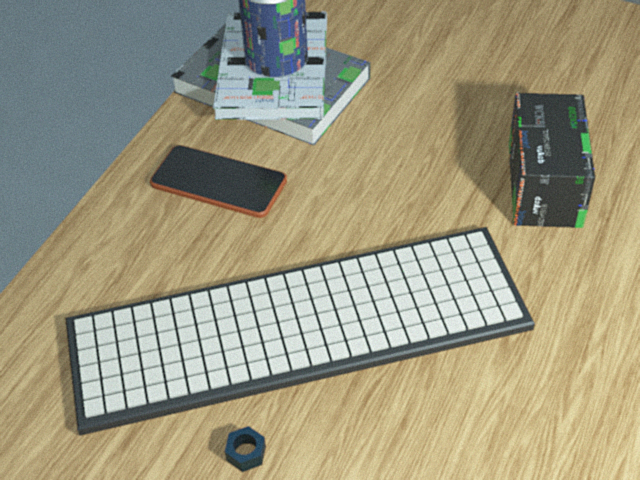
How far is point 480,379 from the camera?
0.936 m

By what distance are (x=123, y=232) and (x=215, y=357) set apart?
20.8 centimetres

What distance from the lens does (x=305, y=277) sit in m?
1.006

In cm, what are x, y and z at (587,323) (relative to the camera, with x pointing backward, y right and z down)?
(-97.5, 25.8, 8.0)

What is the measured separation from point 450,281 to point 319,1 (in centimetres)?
51.0

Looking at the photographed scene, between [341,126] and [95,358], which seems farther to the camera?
[341,126]

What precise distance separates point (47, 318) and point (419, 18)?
0.618m

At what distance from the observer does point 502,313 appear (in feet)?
3.177

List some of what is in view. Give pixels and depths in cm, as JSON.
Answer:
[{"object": "nut", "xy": [242, 439], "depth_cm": 89.3}, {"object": "keyboard", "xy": [289, 328], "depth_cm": 96.1}]

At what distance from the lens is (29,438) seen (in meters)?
0.911

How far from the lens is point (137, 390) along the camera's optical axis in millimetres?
921

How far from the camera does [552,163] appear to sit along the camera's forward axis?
101.3 centimetres

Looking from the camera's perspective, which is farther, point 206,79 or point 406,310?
point 206,79

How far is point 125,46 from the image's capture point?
2.435 meters

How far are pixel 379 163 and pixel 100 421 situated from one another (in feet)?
1.396

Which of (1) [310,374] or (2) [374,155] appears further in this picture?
(2) [374,155]

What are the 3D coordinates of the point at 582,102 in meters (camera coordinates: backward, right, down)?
(-1.072, 0.278, -0.146)

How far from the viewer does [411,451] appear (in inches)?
35.01
